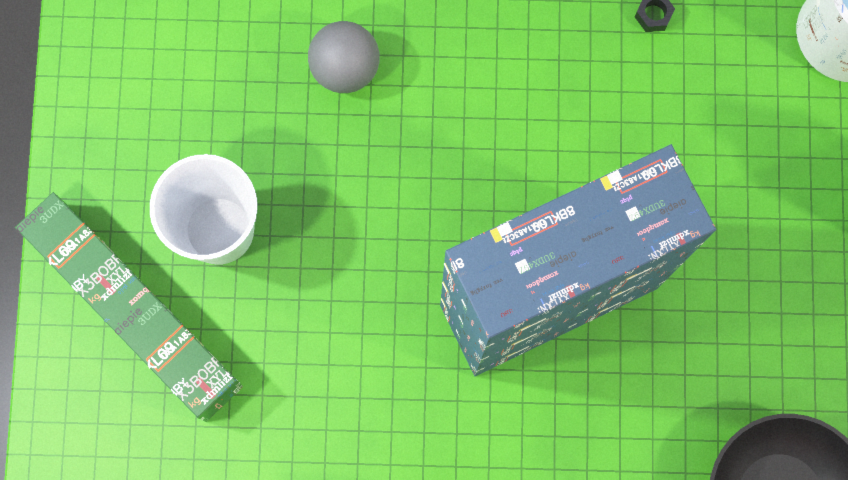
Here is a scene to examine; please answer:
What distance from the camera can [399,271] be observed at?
1.140 metres

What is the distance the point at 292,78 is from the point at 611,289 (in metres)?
0.336

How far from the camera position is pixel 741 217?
1148 millimetres

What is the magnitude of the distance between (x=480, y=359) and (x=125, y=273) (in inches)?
10.61

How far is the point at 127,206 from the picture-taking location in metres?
1.148

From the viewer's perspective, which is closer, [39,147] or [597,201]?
[597,201]

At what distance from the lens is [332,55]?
1.116 m

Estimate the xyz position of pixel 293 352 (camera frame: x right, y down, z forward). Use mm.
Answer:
(-97, 83, 1128)

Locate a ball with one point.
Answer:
[343, 57]

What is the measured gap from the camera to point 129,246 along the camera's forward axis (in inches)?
44.98

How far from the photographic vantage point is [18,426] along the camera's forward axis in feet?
3.666

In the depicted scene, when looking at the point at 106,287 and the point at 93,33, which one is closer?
the point at 106,287

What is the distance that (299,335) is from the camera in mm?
1130

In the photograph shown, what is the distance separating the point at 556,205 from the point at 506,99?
26.7 centimetres

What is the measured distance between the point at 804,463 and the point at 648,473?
0.373 feet

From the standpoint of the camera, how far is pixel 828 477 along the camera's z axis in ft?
3.623

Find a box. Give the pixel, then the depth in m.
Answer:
(129, 307), 1.088 m

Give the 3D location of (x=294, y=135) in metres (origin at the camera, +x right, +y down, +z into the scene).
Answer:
(-0.098, -0.079, 1.159)

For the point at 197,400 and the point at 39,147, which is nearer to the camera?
the point at 197,400
